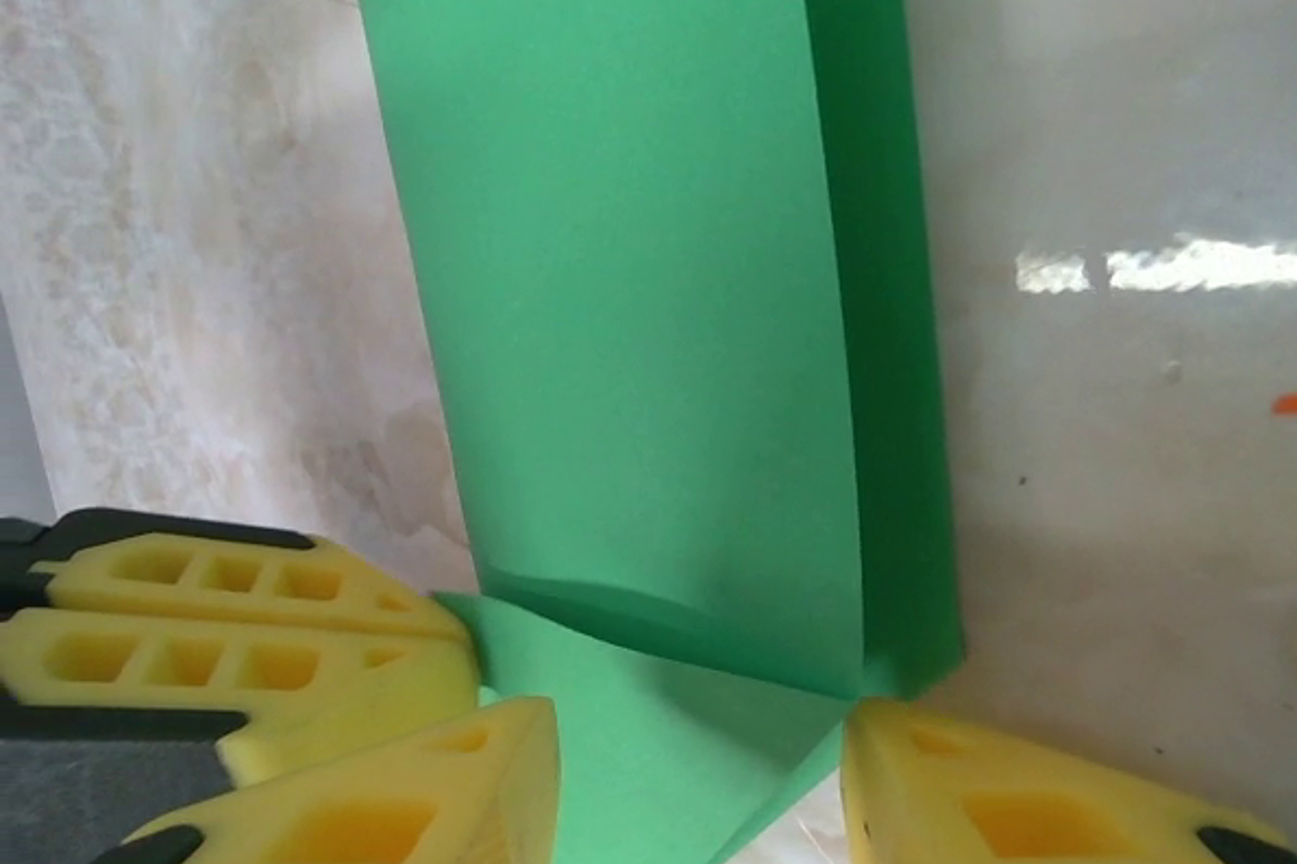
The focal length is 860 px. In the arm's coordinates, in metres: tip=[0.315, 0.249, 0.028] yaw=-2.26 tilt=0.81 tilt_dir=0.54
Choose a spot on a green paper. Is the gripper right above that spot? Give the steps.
Green paper: at (645, 94)
Going straight down, the gripper lands at: (782, 689)
Gap right in the image ≈ -0.015 m
Gap up in the image ≈ 0.069 m
Image right, in the arm's axes = (cos(yaw), sin(yaw)) = (cos(-2.26), sin(-2.26)) = (-0.636, -0.772)
Image up, in the arm's axes = (-sin(yaw), cos(yaw)) = (0.772, -0.636)
Move = gap right · image right + gap up · image up = -0.015 · (-0.636, -0.772) + 0.069 · (0.772, -0.636) = (0.063, -0.032) m
New position = tip + move = (0.315, 0.249) + (0.063, -0.032) = (0.378, 0.217) m
Distance to move = √(0.063² + (-0.032)²) = 0.071 m
Lined up (within 0.02 m)? 0.071 ≥ 0.02, so no
